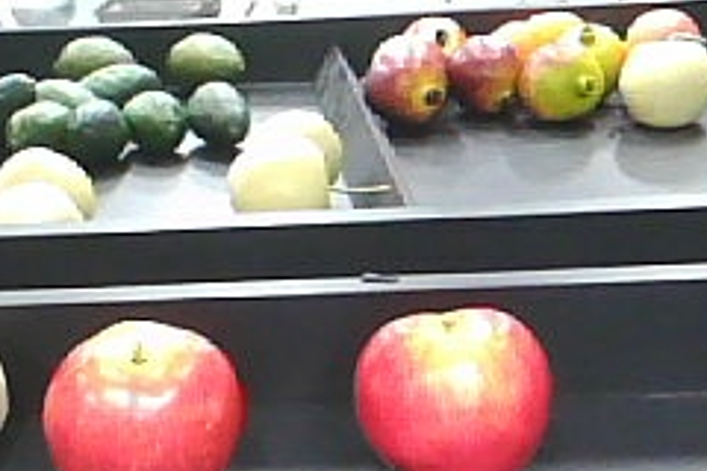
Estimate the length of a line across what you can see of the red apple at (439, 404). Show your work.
Real span ≈ 9.5 cm
Edge pixels: (357, 414), (550, 393)
Span in pixels = √((550 - 357)² + (414 - 393)²) = 194 px
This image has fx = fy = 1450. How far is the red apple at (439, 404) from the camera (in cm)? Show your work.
Distance = focal length · real span / span in pixels = 1450 · 9.5 / 194 = 71.0 cm
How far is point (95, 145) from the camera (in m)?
1.276
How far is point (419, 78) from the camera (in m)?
1.335
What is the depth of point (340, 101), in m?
1.387
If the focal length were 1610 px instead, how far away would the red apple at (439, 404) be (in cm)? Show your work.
Distance = focal length · real span / span in pixels = 1610 · 9.5 / 194 = 78.8 cm
